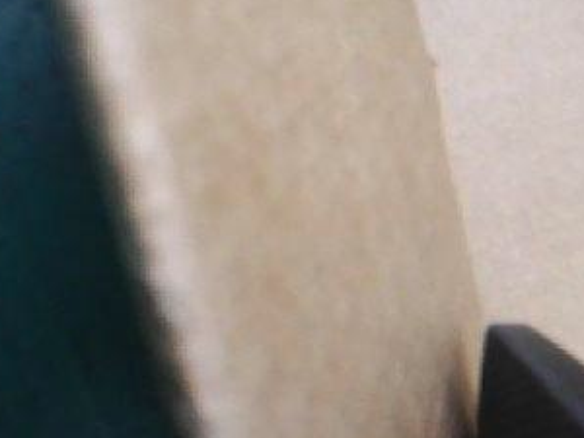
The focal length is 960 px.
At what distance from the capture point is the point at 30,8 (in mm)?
148

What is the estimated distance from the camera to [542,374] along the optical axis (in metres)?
0.105

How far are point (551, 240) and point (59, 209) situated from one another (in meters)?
0.086

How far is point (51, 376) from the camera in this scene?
16.2cm

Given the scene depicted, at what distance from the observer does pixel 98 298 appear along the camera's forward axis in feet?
0.527

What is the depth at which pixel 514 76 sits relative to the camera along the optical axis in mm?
166

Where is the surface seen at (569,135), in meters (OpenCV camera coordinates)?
(0.048, -0.015, 0.171)

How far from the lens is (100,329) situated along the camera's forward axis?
6.37 inches

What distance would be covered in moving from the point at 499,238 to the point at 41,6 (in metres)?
0.087

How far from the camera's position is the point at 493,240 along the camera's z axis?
0.173 metres

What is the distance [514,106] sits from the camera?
168 millimetres

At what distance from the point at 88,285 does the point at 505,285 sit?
7.3 centimetres

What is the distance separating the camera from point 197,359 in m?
0.066

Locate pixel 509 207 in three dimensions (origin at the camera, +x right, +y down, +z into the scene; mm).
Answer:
(38, -2, 172)

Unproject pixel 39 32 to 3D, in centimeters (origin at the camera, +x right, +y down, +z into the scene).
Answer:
(-4.0, -3.0, 14.9)
